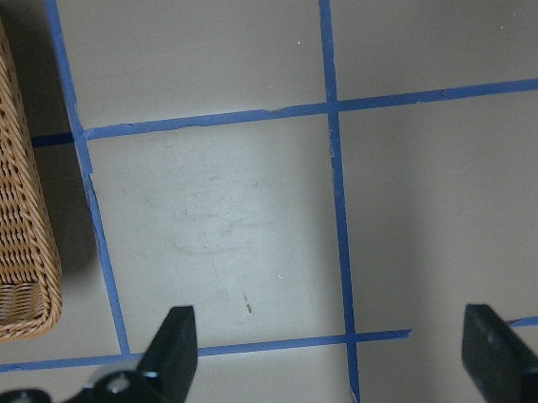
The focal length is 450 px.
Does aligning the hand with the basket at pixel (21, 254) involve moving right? No.
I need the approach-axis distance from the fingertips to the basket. The along-axis distance from the fingertips to the basket works out to 0.251 m.
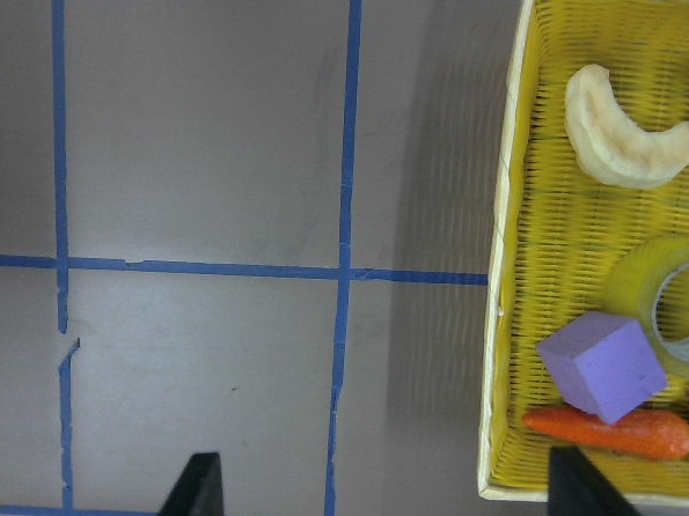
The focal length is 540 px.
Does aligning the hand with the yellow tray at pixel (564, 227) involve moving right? Yes.
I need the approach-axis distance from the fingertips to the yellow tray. The along-axis distance from the fingertips to the yellow tray works out to 0.303 m.
